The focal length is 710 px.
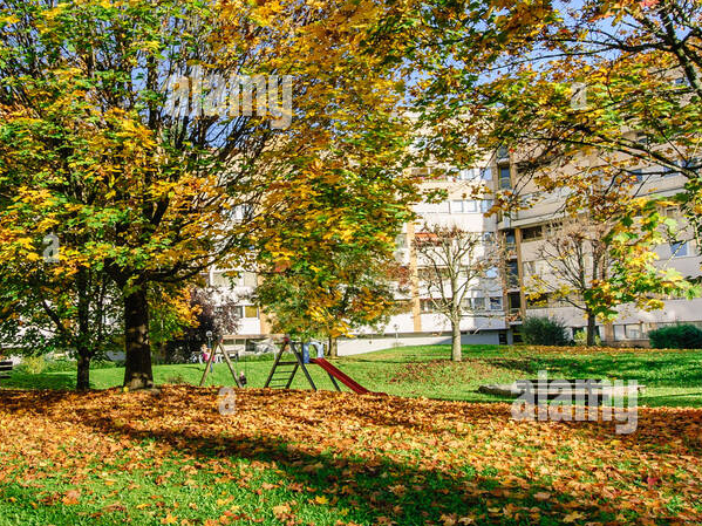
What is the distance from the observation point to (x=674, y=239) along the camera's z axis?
935 centimetres

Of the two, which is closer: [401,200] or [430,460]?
[430,460]

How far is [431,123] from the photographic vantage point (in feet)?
35.0

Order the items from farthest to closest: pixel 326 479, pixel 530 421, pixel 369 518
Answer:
pixel 530 421, pixel 326 479, pixel 369 518

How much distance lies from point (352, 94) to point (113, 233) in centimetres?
491

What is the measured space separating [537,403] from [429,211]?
34088mm

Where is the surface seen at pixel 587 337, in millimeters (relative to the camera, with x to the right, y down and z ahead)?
(12050, 3605, 41224)

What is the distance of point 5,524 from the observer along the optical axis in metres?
6.40

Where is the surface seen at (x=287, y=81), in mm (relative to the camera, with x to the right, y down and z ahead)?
(-1117, -3170, 12036)

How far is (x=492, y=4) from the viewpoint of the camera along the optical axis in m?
8.93

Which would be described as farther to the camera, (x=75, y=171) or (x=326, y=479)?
(x=75, y=171)

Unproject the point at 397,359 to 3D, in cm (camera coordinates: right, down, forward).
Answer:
(195, 438, 3585)

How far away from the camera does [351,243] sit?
12867 mm

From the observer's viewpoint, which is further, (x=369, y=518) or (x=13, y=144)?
(x=13, y=144)

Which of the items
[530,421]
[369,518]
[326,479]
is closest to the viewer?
[369,518]

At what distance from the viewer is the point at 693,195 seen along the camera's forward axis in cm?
939

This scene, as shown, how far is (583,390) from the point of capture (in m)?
16.6

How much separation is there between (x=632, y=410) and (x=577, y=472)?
4692 mm

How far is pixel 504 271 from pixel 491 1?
46.6m

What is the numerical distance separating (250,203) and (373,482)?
6379 mm

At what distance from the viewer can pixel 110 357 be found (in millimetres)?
41516

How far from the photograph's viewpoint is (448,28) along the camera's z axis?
9446mm

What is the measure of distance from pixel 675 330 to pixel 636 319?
786 centimetres
